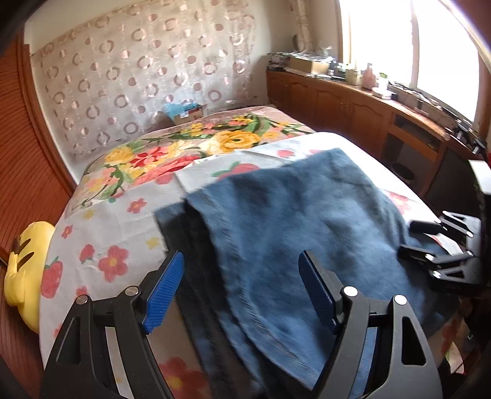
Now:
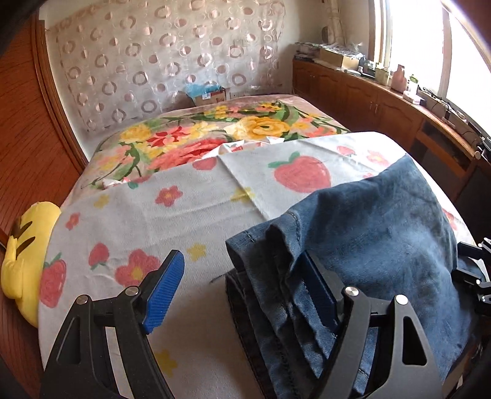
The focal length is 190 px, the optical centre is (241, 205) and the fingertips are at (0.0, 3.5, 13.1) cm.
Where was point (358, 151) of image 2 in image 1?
[298, 152]
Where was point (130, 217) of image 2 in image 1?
[110, 223]
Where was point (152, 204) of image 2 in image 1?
[125, 212]
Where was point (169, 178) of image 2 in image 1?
[138, 191]
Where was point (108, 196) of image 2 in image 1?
[93, 210]
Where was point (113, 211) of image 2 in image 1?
[97, 220]
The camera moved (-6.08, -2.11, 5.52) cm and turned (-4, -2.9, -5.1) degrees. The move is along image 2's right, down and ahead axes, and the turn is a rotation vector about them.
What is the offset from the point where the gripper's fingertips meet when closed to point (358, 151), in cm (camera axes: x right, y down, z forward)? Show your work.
Same point in image 1: (298, 152)
Lens distortion: too large to triangulate
Depth by eye ≈ 25.2 cm
Right of the camera ≈ 18.7 cm
Down from the camera ≈ -8.7 cm
From the fingertips = (right, down, depth) − fingertips = (18.7, -8.7, 25.2) − (0.0, 3.5, 13.1) = (18.7, -12.2, 12.1) cm
Would the fingertips close on that exact spot? no
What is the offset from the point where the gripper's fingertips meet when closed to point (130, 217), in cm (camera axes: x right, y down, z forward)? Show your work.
Same point in image 1: (110, 223)
Lens distortion: large, but it has little effect on this depth
With the camera's turn undone = (110, 223) rotated by (4, 2.9, 5.1) degrees = (124, 198)
Shift in y = 198 − 217 = -19 px
Pixels from centre = 198 − 205 = -7 px
Depth = (focal length × move down − pixels from centre × move ahead) / shift = (190 × (-2.11) − (-7) × 5.52) / (-19) = (-400.9 − (-38.64)) / (-19) = -362.26 / (-19) = 19.1 cm
Right of the camera ≈ -12.6 cm
Down from the camera ≈ 1.3 cm
From the fingertips = (right, down, depth) − fingertips = (-12.6, 1.3, 19.1) − (0.0, 3.5, 13.1) = (-12.6, -2.2, 6.0) cm
Would the fingertips close on that exact spot? no
